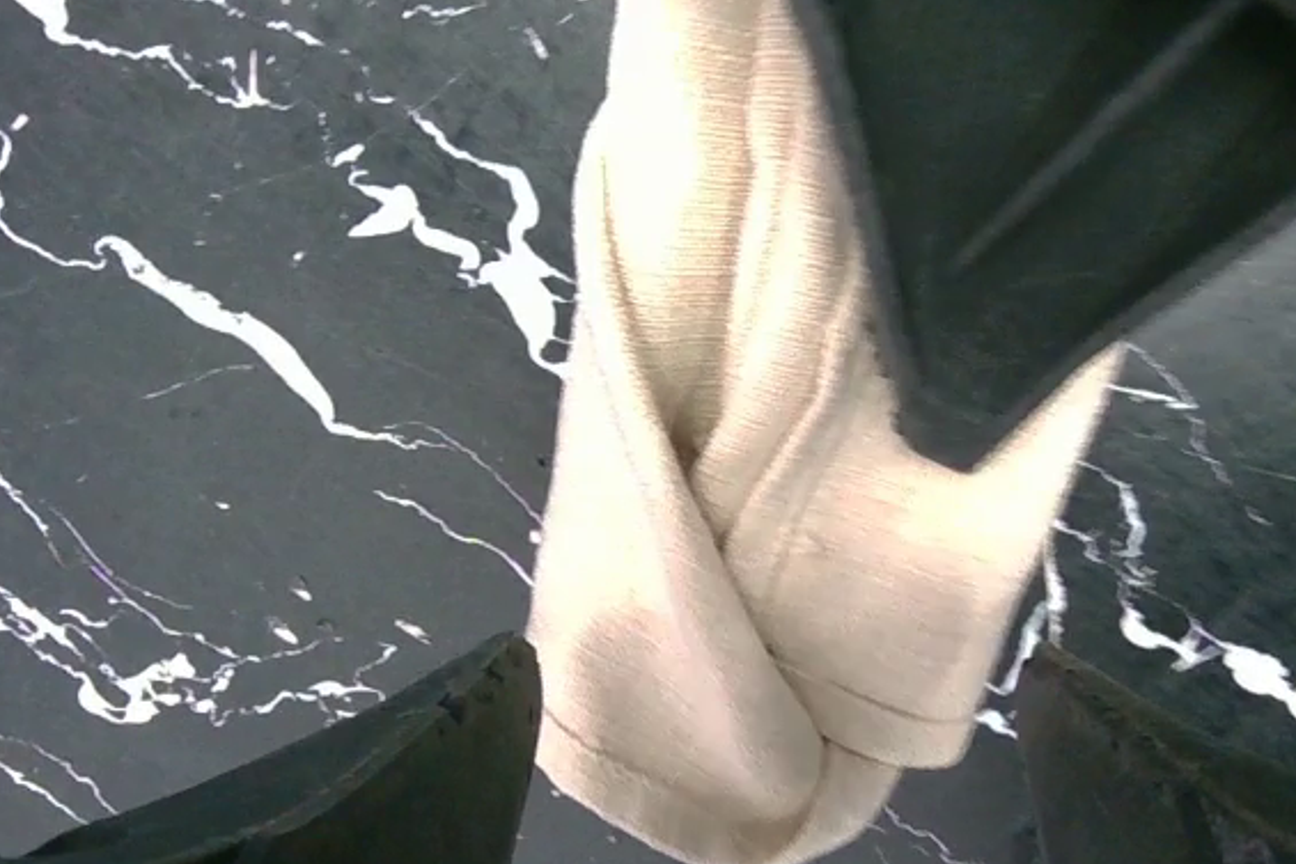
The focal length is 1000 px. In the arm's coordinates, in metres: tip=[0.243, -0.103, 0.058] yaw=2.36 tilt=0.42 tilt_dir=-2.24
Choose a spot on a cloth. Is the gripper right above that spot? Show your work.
Cloth: pixel (783, 574)
Going straight down, the gripper lands at: (781, 585)
Error right in the picture ≈ 0.001 m
Error up in the picture ≈ 0.002 m
Picture right, in the arm's axes = (cos(yaw), sin(yaw)) = (cos(2.36), sin(2.36)) = (-0.710, 0.704)
Picture up, in the arm's axes = (-sin(yaw), cos(yaw)) = (-0.704, -0.710)
Move = error right × picture right + error up × picture up = 0.001 × (-0.710, 0.704) + 0.002 × (-0.704, -0.710) = (-0.002, -0.001) m
Target = tip + move = (0.243, -0.103) + (-0.002, -0.001) = (0.241, -0.104) m
Distance to move = √((-0.002)² + (-0.001)²) = 0.002 m
Lined up (within 0.02 m)? 0.002 < 0.02, so yes
